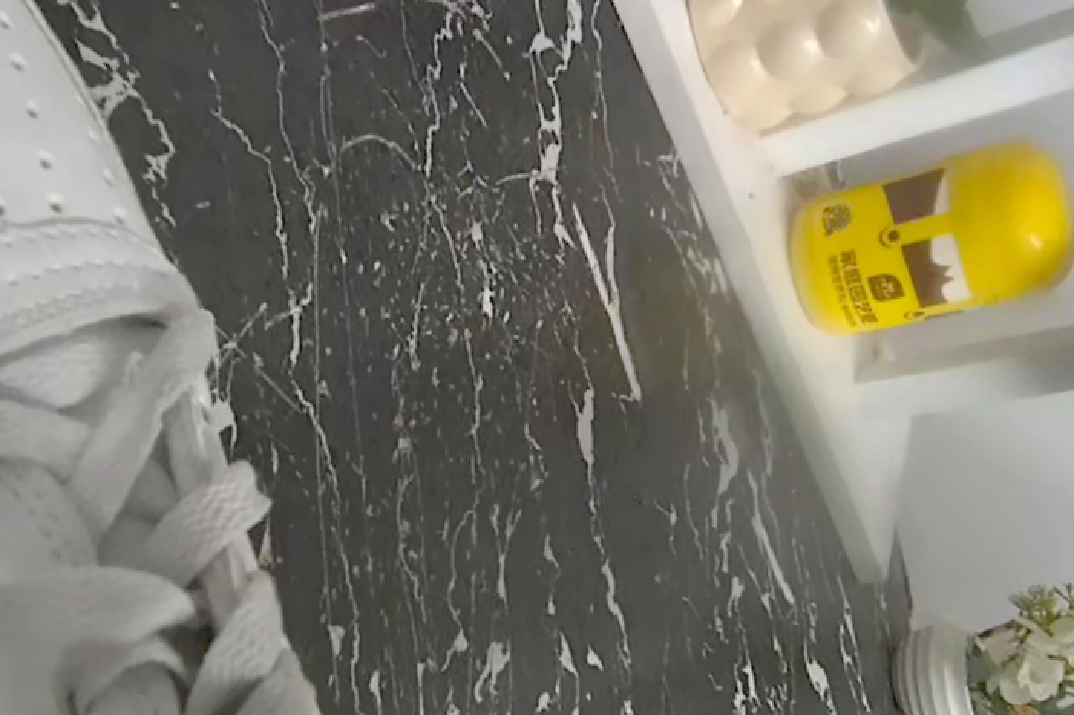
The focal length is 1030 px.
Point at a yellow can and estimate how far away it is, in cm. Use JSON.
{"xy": [946, 241], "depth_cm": 49.1}
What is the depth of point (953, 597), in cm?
69.0
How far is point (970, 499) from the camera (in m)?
0.684
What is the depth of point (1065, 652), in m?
0.545
